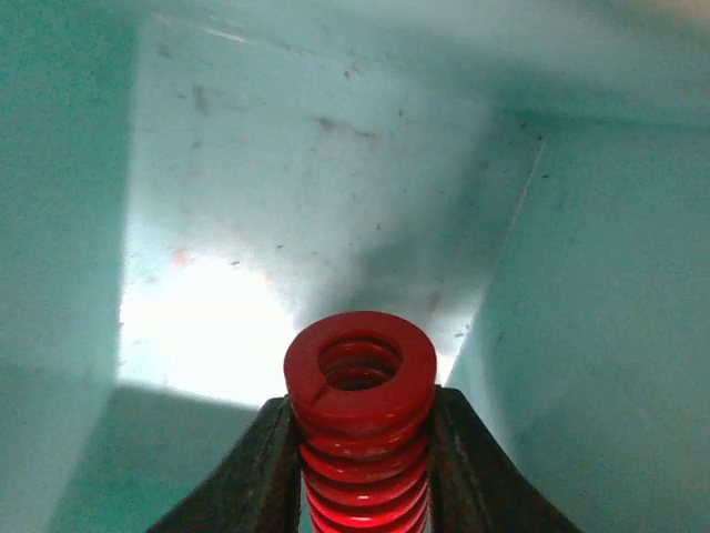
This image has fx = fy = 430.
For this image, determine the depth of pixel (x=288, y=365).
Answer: 90 mm
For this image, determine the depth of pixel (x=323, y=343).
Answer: 96 mm
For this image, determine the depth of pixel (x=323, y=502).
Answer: 92 mm
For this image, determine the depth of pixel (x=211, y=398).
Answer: 121 mm
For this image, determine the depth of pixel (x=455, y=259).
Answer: 112 mm
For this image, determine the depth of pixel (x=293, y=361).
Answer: 91 mm
